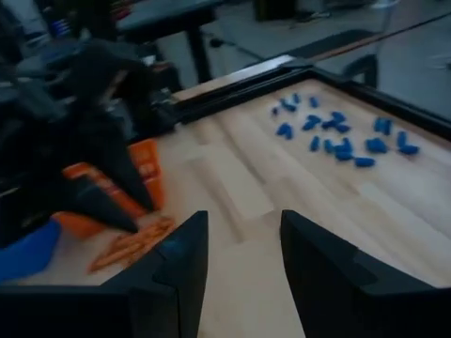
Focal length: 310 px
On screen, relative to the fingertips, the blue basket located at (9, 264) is lower.
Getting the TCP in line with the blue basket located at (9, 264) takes 25.6 cm left and 17.7 cm down.
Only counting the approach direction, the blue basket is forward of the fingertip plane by 20.3 cm.
